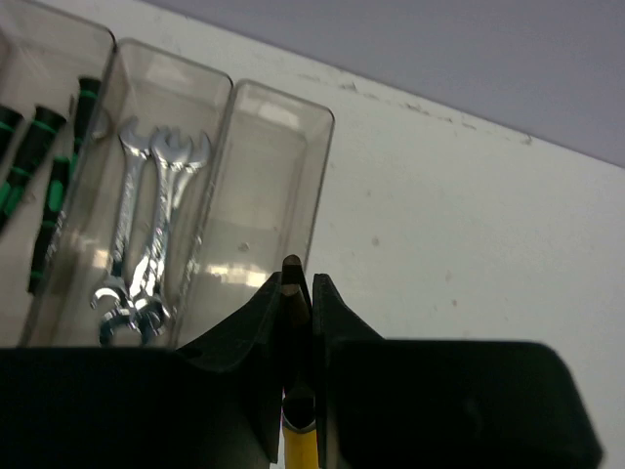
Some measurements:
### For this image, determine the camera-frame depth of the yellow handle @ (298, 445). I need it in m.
About 0.120 metres from the camera.

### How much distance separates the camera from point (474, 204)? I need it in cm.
Around 40.2 centimetres.

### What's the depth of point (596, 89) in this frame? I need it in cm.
34.5 centimetres, roughly.

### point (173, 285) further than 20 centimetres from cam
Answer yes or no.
Yes

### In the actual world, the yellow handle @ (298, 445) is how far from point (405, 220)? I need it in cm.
It comes to 28.1 centimetres.

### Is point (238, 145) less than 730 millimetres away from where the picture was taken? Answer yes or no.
Yes

